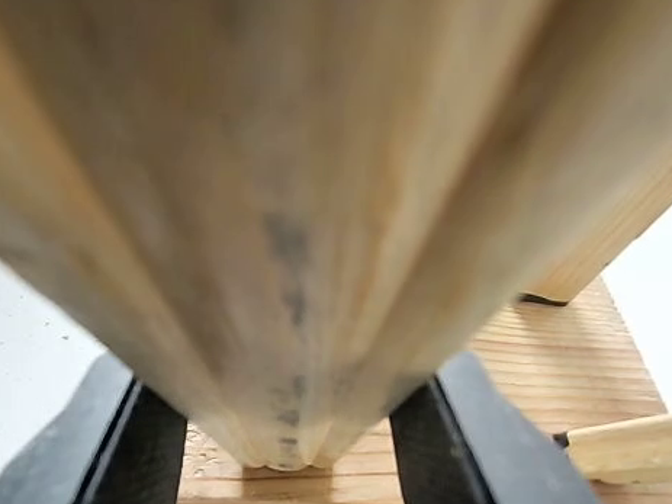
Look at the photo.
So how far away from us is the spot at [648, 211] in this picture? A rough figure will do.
21 centimetres

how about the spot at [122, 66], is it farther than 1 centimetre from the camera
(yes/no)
Yes

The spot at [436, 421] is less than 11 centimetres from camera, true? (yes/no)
Yes

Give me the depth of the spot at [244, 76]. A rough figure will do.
4 centimetres

